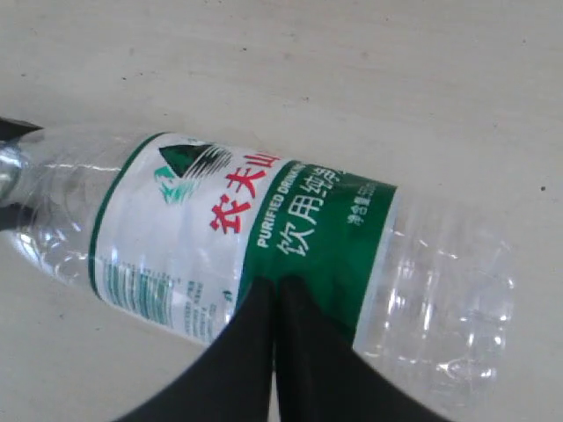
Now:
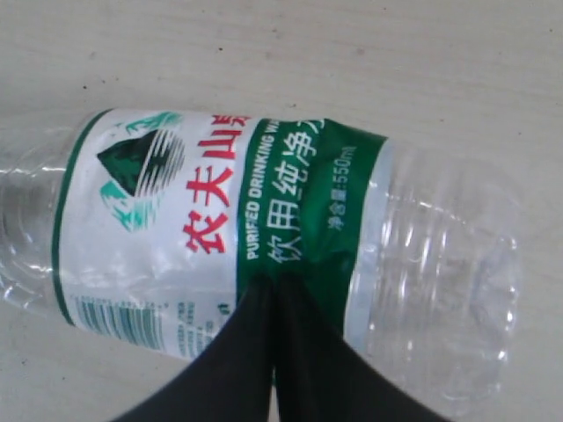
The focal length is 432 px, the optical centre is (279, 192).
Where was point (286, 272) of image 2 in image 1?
moved
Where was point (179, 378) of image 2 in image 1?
on the gripper
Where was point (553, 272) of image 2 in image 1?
[526, 257]
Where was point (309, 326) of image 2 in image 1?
on the gripper
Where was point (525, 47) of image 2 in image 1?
[509, 82]
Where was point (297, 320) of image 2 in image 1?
on the gripper
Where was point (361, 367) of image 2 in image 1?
on the gripper
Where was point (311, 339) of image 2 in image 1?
on the gripper
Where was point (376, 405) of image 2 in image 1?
on the gripper
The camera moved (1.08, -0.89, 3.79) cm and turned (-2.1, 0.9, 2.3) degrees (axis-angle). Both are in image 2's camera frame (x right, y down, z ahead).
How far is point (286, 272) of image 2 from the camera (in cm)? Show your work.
Match in image 1: it moved, so can't triangulate
Depth by eye: about 11.1 cm
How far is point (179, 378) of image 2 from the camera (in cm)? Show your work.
Match in image 1: it moves with the camera, so can't triangulate
Depth by eye: about 7.0 cm
